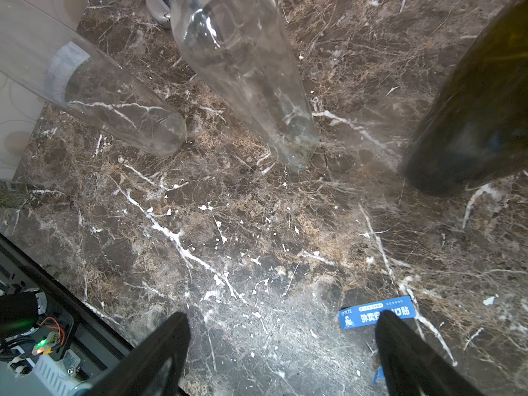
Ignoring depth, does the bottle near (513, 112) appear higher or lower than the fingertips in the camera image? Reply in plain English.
In the camera image, the bottle near (513, 112) appears higher than the fingertips.
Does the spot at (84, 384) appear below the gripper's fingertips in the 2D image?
Yes.
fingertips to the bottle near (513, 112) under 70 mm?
no
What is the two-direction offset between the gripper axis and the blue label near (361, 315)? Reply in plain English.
The alignment correction needed for the blue label near (361, 315) in the gripper's frame is 8.7 cm to the right and 13.4 cm down.
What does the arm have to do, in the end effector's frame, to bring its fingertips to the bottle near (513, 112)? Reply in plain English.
The hand-frame displacement from the fingertips to the bottle near (513, 112) is 11.0 cm to the right, 7.4 cm up and 5.0 cm forward.
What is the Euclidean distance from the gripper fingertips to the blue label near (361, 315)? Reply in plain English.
The blue label near (361, 315) lies roughly 19.1 cm from the fingertips.
